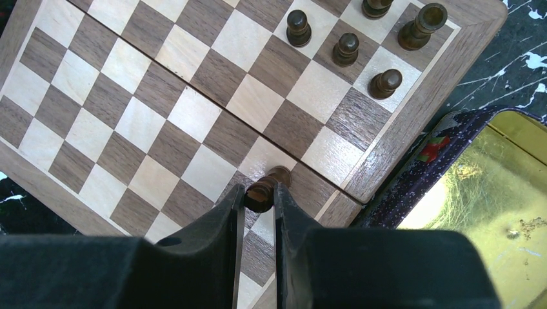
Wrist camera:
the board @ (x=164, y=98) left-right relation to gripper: left
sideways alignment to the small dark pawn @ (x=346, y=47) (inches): right by 2
